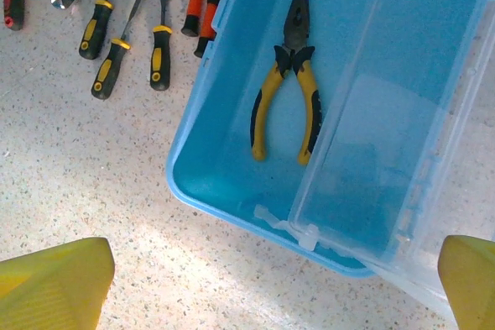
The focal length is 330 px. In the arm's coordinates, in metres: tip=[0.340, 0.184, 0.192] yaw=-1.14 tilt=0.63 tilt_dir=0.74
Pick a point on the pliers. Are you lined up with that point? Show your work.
Pliers: at (295, 33)
Where the gripper would land if lowered straight down: (322, 203)
Error right in the image ≈ -0.016 m
Error up in the image ≈ 0.140 m
Image right, in the arm's axes = (cos(yaw), sin(yaw)) = (cos(-1.14), sin(-1.14)) = (0.418, -0.909)
Image up, in the arm's axes = (-sin(yaw), cos(yaw)) = (0.909, 0.418)
Move = error right × image right + error up × image up = -0.016 × (0.418, -0.909) + 0.140 × (0.909, 0.418) = (0.121, 0.073) m
New position = tip + move = (0.340, 0.184) + (0.121, 0.073) = (0.461, 0.257) m
Distance to move = √(0.121² + 0.073²) = 0.141 m
Lined up (within 0.02 m)? 0.141 ≥ 0.02, so no
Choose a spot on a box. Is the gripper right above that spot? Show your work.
Box: at (210, 179)
Where the gripper would land if lowered straight down: (322, 203)
Error right in the image ≈ -0.088 m
Error up in the image ≈ 0.021 m
Image right, in the arm's axes = (cos(yaw), sin(yaw)) = (cos(-1.14), sin(-1.14)) = (0.418, -0.909)
Image up, in the arm's axes = (-sin(yaw), cos(yaw)) = (0.909, 0.418)
Move = error right × image right + error up × image up = -0.088 × (0.418, -0.909) + 0.021 × (0.909, 0.418) = (-0.018, 0.089) m
New position = tip + move = (0.340, 0.184) + (-0.018, 0.089) = (0.322, 0.273) m
Distance to move = √((-0.018)² + 0.089²) = 0.091 m
Lined up (within 0.02 m)? 0.091 ≥ 0.02, so no
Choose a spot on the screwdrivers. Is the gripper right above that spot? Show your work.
Screwdrivers: at (159, 57)
Where the gripper would land if lowered straight down: (322, 203)
Error right in the image ≈ -0.142 m
Error up in the image ≈ 0.131 m
Image right, in the arm's axes = (cos(yaw), sin(yaw)) = (cos(-1.14), sin(-1.14)) = (0.418, -0.909)
Image up, in the arm's axes = (-sin(yaw), cos(yaw)) = (0.909, 0.418)
Move = error right × image right + error up × image up = -0.142 × (0.418, -0.909) + 0.131 × (0.909, 0.418) = (0.060, 0.184) m
New position = tip + move = (0.340, 0.184) + (0.060, 0.184) = (0.400, 0.368) m
Distance to move = √(0.060² + 0.184²) = 0.194 m
Lined up (within 0.02 m)? 0.194 ≥ 0.02, so no
